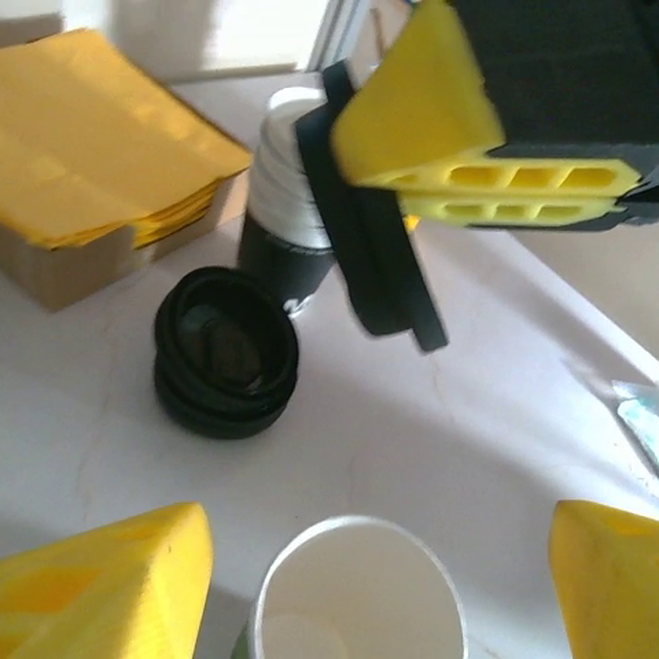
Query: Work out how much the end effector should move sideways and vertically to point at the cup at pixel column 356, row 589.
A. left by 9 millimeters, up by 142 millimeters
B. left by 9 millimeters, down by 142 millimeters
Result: B.
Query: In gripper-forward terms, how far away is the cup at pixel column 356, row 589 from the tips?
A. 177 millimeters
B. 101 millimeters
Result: B.
